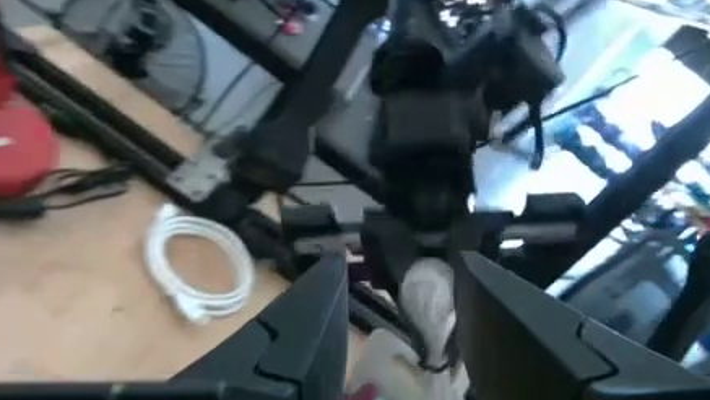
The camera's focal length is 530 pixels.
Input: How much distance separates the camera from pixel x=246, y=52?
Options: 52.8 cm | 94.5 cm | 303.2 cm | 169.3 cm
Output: 94.5 cm
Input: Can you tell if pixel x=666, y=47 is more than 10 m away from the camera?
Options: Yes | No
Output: No
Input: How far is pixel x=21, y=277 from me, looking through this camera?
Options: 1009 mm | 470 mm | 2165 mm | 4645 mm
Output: 470 mm
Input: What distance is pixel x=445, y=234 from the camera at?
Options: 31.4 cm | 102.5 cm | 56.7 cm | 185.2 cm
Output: 31.4 cm
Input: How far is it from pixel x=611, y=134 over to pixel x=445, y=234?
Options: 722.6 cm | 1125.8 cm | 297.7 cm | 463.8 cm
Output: 463.8 cm
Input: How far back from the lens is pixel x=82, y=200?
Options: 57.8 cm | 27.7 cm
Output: 57.8 cm
